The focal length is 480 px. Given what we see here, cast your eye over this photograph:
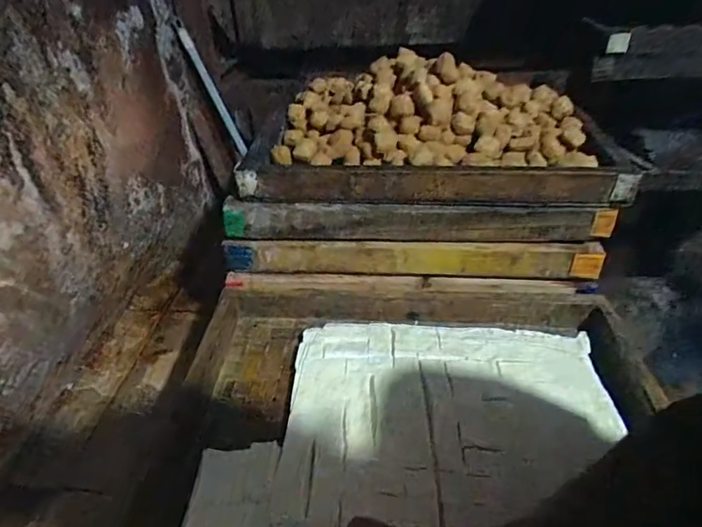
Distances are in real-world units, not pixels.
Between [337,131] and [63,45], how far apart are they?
54.6 cm

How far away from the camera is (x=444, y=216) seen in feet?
2.491

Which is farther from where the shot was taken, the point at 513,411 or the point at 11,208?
the point at 11,208

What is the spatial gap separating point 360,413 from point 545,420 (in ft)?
0.758

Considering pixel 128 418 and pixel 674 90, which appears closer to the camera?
pixel 128 418

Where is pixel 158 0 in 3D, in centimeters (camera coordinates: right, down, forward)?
(-52.3, -71.4, 131.4)

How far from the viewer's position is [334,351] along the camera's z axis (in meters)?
0.713

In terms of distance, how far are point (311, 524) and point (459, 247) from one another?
461mm

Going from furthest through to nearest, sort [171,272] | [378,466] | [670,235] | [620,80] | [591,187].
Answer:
[670,235]
[620,80]
[171,272]
[591,187]
[378,466]

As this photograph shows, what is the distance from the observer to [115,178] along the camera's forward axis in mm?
1048

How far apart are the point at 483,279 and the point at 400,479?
0.376m

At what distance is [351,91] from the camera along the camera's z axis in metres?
0.961

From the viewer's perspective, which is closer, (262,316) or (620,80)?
(262,316)

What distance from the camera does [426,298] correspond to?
770mm

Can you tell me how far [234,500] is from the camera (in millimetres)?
527

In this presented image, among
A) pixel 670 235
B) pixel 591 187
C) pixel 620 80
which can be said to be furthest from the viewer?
pixel 670 235

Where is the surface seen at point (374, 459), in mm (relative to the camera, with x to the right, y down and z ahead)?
(27, 225, 555)

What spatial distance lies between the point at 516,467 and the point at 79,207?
86.3cm

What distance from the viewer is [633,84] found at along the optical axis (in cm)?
135.6

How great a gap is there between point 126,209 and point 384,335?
2.272 feet

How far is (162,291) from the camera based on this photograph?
108.6 cm

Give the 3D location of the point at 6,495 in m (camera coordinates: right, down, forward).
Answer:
(-0.485, 0.326, 0.681)

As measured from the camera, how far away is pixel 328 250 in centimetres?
79.1
